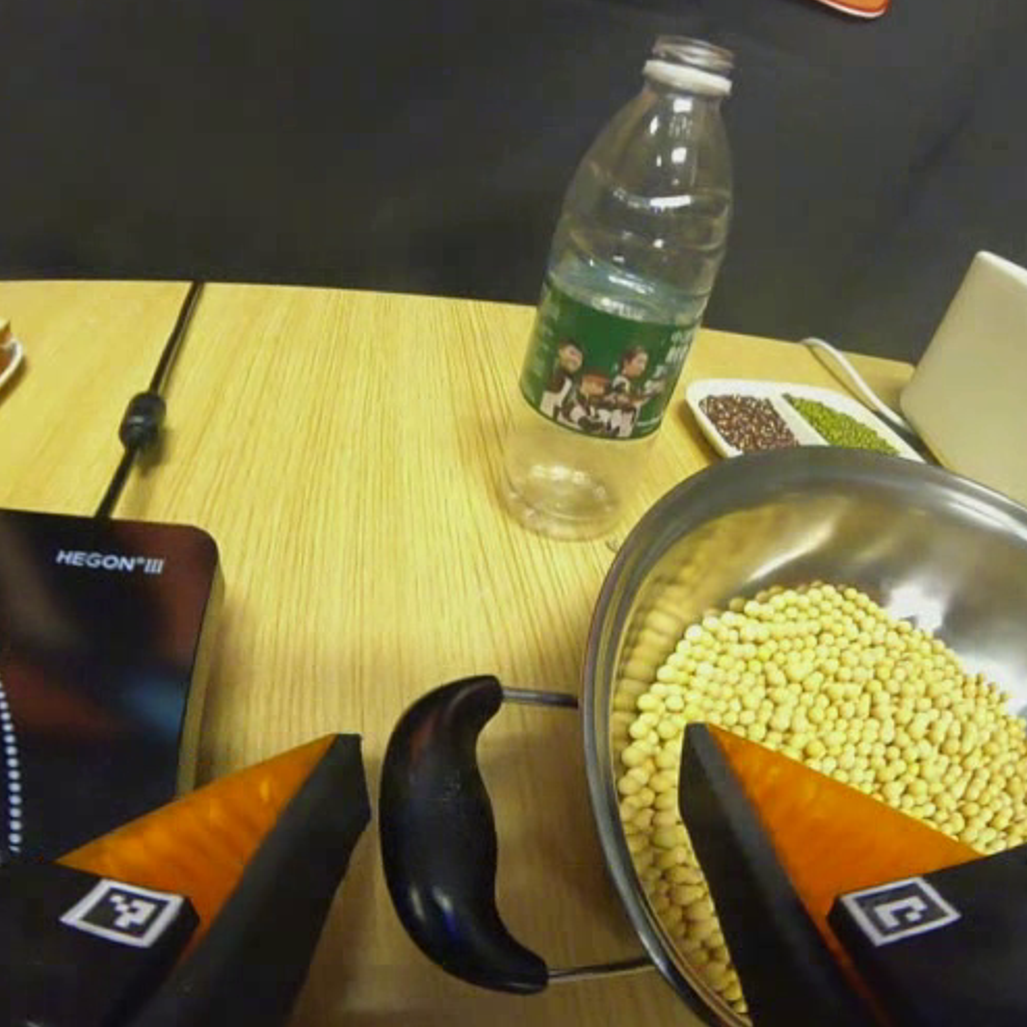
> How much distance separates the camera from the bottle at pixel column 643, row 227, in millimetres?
212 mm
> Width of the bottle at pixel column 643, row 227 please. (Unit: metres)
0.061 m
